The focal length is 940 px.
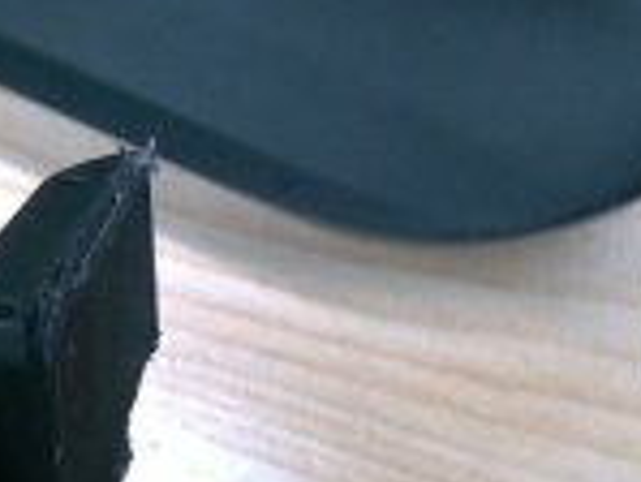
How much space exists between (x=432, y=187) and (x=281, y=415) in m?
0.055

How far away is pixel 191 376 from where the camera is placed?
192mm

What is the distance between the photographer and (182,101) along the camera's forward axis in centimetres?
19.3

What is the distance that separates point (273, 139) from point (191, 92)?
20 mm

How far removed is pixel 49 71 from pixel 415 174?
7.9 cm

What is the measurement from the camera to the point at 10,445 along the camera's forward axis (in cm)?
7.2

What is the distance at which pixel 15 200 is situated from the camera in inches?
7.72

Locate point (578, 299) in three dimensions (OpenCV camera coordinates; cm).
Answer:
(5.2, 1.1, 18.8)

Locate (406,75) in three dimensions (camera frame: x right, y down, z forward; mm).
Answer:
(18, -34, 190)

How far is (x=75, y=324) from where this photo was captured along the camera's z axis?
0.077 m

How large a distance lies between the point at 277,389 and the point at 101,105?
0.226 feet

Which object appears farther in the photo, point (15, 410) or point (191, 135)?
point (191, 135)

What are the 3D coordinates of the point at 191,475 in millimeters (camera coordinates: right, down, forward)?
(-26, 47, 191)

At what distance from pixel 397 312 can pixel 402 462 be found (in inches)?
1.17

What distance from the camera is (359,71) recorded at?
7.51 inches

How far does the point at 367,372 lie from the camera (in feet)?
0.623

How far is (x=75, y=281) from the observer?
3.07 inches

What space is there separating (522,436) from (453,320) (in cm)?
2.6

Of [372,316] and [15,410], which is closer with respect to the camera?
[15,410]

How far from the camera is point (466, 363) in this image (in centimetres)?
18.9

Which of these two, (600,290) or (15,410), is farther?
(600,290)
